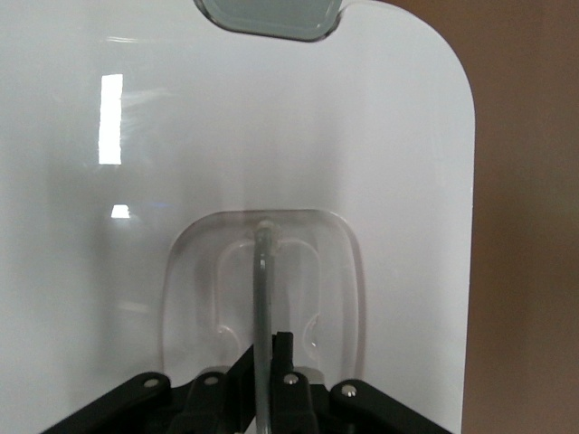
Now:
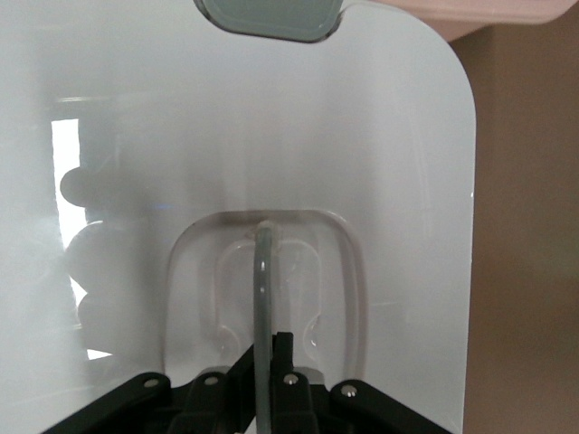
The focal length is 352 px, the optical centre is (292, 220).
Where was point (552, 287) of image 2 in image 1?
out of view
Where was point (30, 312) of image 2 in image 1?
out of view
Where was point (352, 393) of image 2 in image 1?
on the gripper
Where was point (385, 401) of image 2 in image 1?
on the gripper
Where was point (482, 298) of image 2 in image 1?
[526, 207]
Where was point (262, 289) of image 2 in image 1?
moved
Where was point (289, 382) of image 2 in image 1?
on the gripper
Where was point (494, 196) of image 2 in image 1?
[542, 85]
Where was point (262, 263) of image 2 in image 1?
moved
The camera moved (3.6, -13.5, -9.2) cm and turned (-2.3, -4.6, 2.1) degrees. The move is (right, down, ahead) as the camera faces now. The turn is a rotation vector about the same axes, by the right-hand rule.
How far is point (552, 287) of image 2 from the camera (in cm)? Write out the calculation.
Match in image 1: out of view, so can't triangulate
Depth by eye: about 46.7 cm
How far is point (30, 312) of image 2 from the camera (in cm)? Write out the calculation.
Match in image 1: out of view, so can't triangulate
Depth by eye: about 17.1 cm
